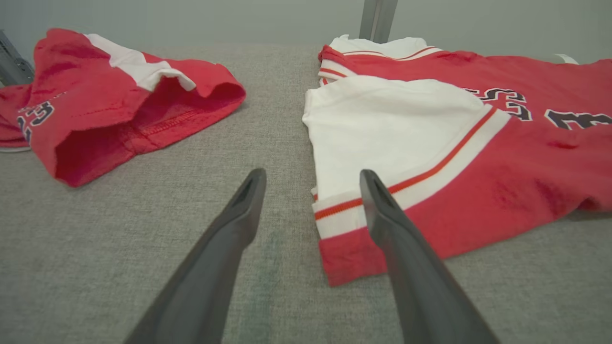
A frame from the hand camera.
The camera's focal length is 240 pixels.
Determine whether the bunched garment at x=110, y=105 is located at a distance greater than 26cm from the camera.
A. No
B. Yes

A

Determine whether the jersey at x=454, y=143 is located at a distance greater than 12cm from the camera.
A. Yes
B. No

A

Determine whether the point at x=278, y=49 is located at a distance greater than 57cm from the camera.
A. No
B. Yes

A

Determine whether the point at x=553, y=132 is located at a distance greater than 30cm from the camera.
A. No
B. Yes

A

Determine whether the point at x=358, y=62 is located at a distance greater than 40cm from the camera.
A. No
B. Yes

A

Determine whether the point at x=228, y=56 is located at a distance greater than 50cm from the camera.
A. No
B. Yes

A

